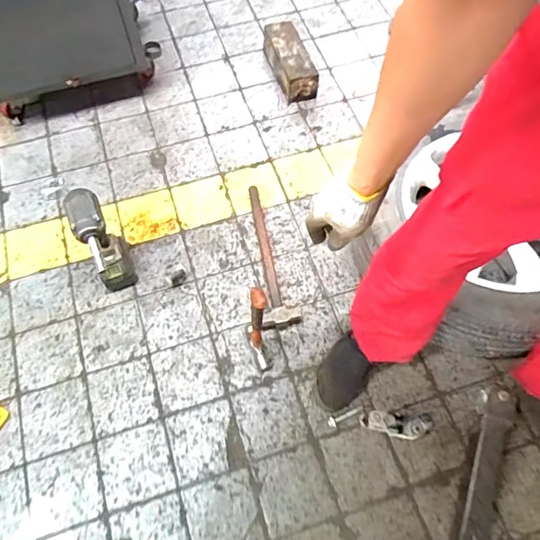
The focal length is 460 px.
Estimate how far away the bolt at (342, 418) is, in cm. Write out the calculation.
Edge pixels: (327, 422), (362, 410)
Actual span ≈ 8.5 cm
Span in pixels = √((362 - 327)² + (422 - 410)²) = 37 px
Distance from the camera = focal length × actual span / span in pixels = 460 × 8.5 / 37 = 105.7 cm
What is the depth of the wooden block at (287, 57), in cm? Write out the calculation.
Edge pixels: (270, 24), (308, 100)
Actual span ≈ 27.4 cm
Span in pixels = √((308 - 270)² + (100 - 24)²) = 85 px
Distance from the camera = focal length × actual span / span in pixels = 460 × 27.4 / 85 = 148.3 cm
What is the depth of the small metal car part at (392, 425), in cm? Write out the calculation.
Edge pixels: (359, 422), (433, 426)
Actual span ≈ 16.2 cm
Span in pixels = √((433 - 359)² + (426 - 422)²) = 74 px
Distance from the camera = focal length × actual span / span in pixels = 460 × 16.2 / 74 = 100.7 cm
